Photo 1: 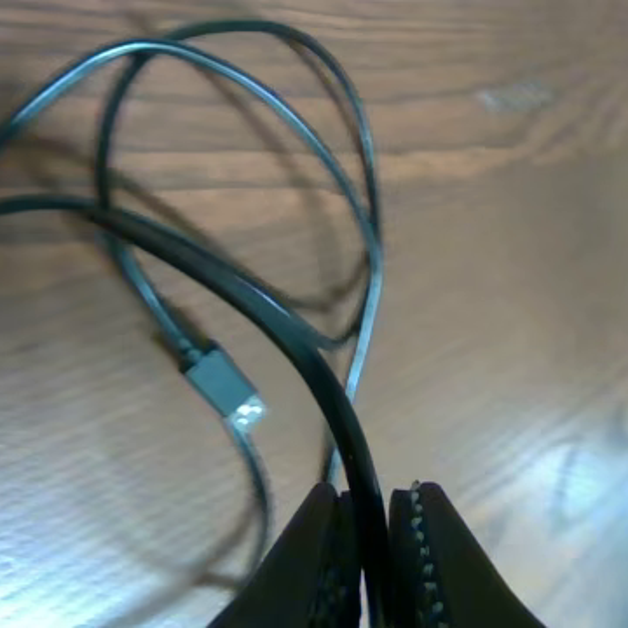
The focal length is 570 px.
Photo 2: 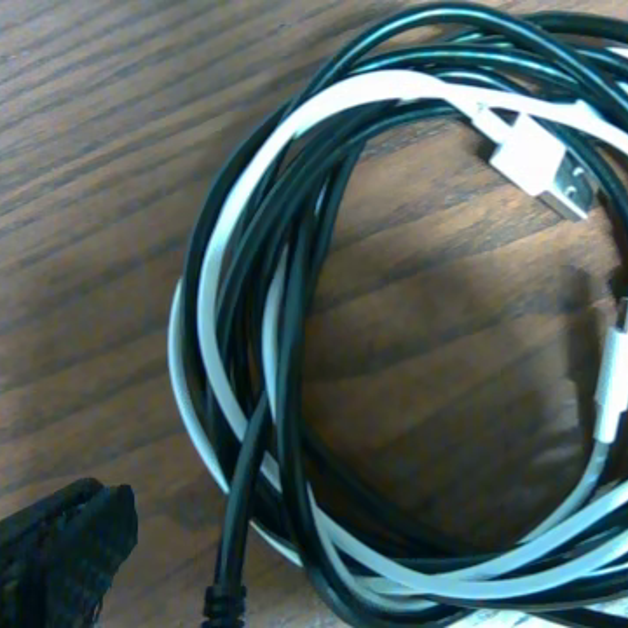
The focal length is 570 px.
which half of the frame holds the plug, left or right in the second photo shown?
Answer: Right
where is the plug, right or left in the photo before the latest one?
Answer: Left
